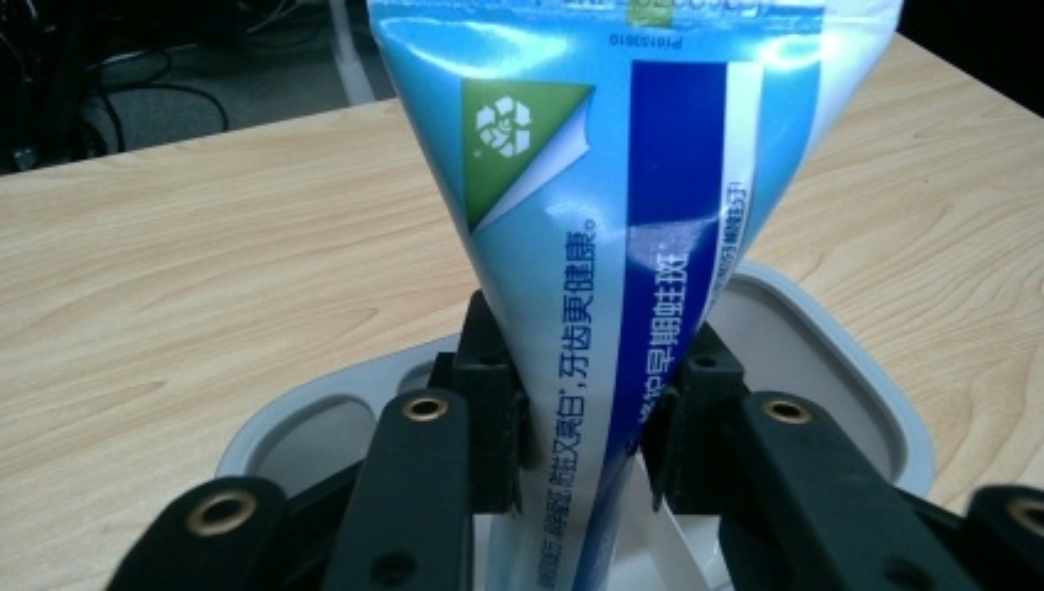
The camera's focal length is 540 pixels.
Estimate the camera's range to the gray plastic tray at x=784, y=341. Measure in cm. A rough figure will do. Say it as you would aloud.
Fifteen centimetres.

